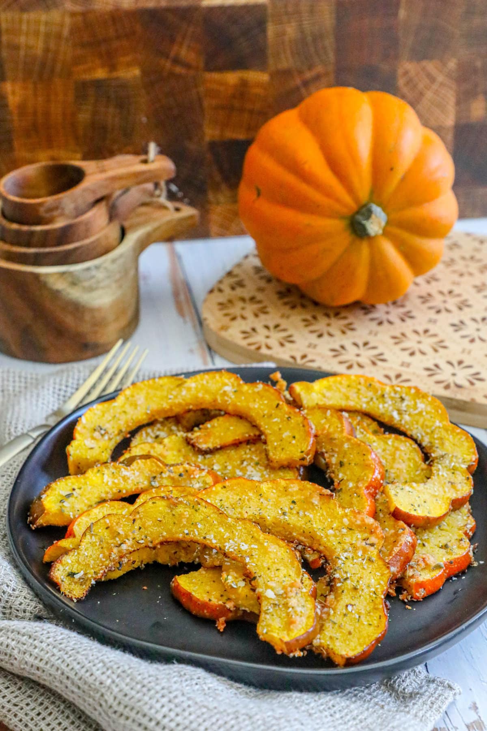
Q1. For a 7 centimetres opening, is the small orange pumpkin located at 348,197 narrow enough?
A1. No.

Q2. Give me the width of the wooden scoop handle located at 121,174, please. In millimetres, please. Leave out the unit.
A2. 21

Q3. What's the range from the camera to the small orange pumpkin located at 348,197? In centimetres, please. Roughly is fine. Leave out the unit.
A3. 73

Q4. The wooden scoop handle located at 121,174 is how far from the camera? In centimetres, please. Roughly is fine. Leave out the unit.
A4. 74

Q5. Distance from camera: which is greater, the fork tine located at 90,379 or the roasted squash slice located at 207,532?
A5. fork tine

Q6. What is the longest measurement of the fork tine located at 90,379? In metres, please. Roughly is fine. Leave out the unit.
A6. 0.05

